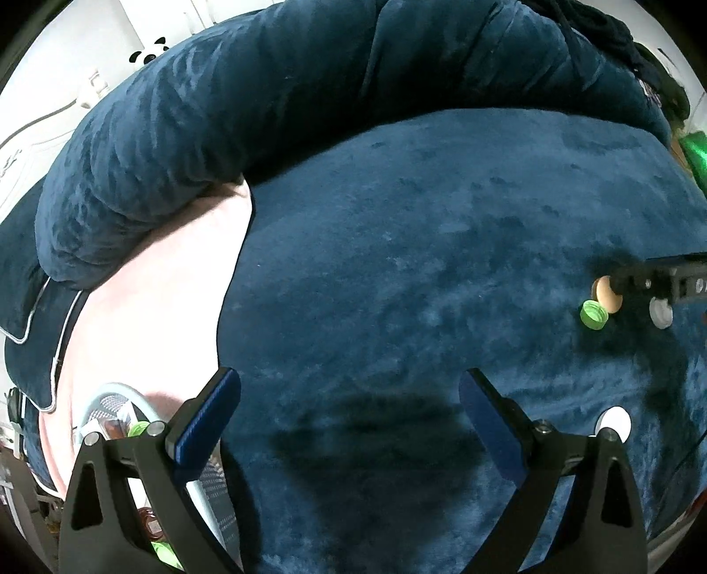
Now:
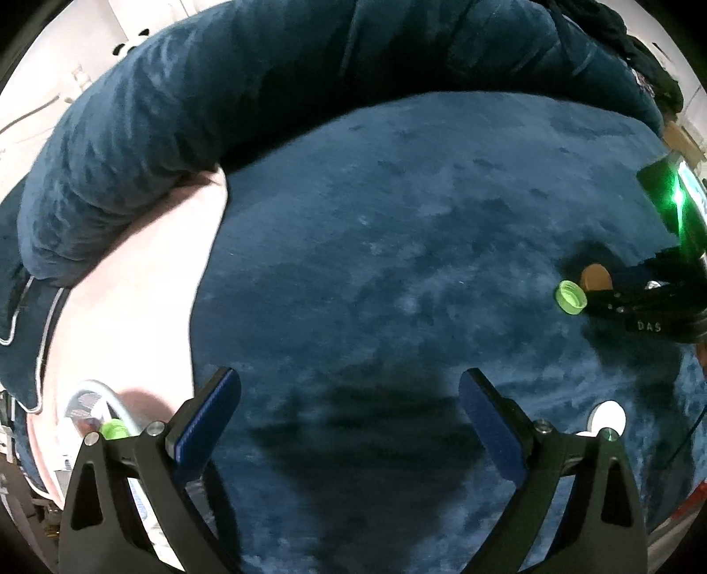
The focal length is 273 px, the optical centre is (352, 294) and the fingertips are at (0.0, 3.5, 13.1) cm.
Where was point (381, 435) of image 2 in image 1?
[400, 439]
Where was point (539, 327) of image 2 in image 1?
[551, 339]
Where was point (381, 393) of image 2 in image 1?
[405, 400]
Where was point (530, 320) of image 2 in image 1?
[543, 332]
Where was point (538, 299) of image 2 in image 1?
[550, 312]
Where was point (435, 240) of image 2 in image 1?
[454, 256]
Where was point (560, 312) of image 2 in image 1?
[572, 324]
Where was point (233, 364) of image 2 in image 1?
[262, 371]
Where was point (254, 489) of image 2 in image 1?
[279, 491]
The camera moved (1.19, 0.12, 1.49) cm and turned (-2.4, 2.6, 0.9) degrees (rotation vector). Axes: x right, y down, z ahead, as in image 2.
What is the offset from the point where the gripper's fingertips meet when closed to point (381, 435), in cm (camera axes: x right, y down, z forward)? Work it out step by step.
In image 1: (400, 439)
Lens distortion: too large to triangulate
Estimated depth ≈ 17.7 cm
Right of the camera ≈ 2.1 cm
Down from the camera ≈ 10.2 cm
From the fingertips = (right, down, depth) - fingertips = (2.1, 10.2, 17.7) - (0.0, 3.5, 13.1) = (2.1, 6.7, 4.6) cm
If I closed now, would that point be between the fingertips? no
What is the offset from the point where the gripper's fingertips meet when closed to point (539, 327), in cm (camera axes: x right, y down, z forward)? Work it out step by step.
In image 1: (551, 339)
Lens distortion: too large to triangulate
Estimated depth ≈ 17.8 cm
Right of the camera ≈ 14.8 cm
Down from the camera ≈ 2.6 cm
From the fingertips = (right, down, depth) - fingertips = (14.8, 2.6, 17.8) - (0.0, 3.5, 13.1) = (14.8, -0.9, 4.7) cm
If I closed now, would that point be between the fingertips? no
